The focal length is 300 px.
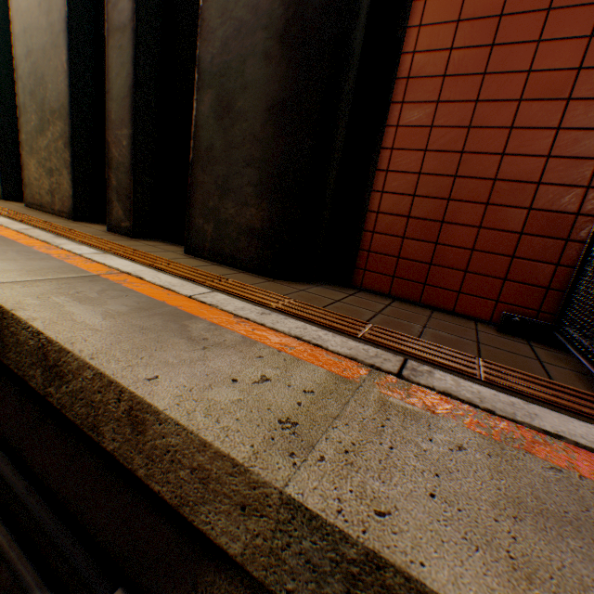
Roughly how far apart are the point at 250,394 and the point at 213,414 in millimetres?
162

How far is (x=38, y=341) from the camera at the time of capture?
4.26ft

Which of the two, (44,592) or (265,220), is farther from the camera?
(265,220)

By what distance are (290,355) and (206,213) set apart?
228 cm

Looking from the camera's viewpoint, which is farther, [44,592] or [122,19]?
[122,19]

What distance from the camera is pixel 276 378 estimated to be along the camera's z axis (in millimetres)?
1206

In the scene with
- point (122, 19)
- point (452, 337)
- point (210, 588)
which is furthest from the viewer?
point (122, 19)

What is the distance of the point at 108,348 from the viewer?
3.99ft

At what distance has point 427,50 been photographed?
2.46m

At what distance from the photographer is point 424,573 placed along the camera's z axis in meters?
0.60

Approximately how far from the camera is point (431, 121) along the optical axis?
2.53 meters

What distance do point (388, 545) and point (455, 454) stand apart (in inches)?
17.2

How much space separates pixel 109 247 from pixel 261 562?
121 inches

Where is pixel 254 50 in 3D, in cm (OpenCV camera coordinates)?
(-37, -215, 259)

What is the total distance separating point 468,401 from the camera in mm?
1256

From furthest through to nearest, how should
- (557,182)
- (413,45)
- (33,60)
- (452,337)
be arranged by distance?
(33,60)
(413,45)
(557,182)
(452,337)

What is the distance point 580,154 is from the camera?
211 cm

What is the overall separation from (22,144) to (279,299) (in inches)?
226

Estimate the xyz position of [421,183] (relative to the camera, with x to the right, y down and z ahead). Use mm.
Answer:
(1107, -1008, 2633)

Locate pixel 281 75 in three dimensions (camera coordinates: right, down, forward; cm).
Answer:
(-13, -187, 250)

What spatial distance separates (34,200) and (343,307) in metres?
5.73

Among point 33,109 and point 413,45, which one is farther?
point 33,109

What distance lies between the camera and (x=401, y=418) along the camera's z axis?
3.56 feet
